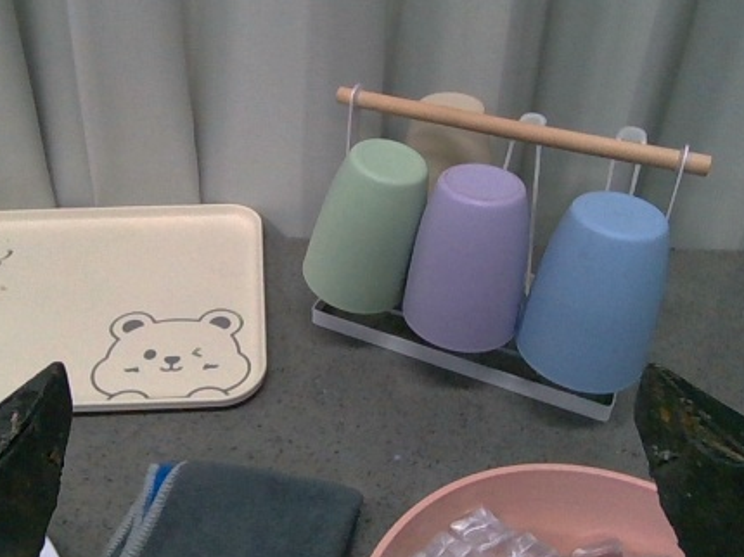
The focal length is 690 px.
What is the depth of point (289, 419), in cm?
46.9
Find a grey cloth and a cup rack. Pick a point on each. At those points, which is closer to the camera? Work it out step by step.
Grey cloth: at (230, 538), depth ≈ 36.9 cm
Cup rack: at (473, 121), depth ≈ 48.6 cm
Comparison: 36.9 < 48.6
Answer: grey cloth
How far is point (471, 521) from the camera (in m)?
0.301
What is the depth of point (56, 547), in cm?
38.4
